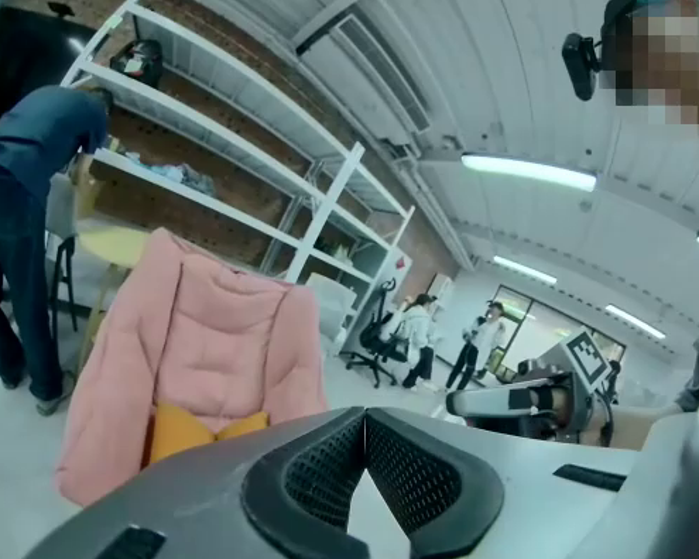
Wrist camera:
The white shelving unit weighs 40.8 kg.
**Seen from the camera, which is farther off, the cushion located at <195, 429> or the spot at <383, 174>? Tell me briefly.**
That's the spot at <383, 174>.

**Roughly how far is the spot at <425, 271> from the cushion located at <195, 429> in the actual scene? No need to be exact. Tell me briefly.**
Around 4.5 m.

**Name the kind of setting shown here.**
An indoor workspace

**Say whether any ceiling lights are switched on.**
Yes, some ceiling lights are lit.

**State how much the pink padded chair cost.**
Can't tell from the photo.

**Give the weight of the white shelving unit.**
The white shelving unit weighs 40.8 kg.

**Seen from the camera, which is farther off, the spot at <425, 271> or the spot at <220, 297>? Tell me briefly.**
Probably the spot at <425, 271>.

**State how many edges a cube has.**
A cube has 12 edges.

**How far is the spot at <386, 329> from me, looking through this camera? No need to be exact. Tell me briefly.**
2.3 m or so.

